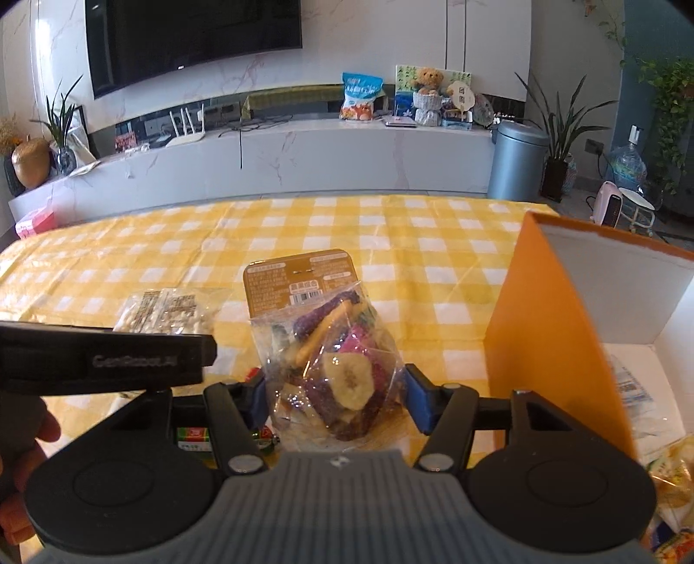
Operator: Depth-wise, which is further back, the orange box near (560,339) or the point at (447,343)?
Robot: The point at (447,343).
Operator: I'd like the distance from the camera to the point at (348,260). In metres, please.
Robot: 0.164 metres.
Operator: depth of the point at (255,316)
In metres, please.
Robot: 0.147 metres.
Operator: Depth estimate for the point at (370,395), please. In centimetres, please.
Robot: 11.4 centimetres.
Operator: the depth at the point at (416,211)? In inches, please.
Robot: 16.1 inches.
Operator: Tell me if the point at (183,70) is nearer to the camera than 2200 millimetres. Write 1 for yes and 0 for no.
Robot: 1
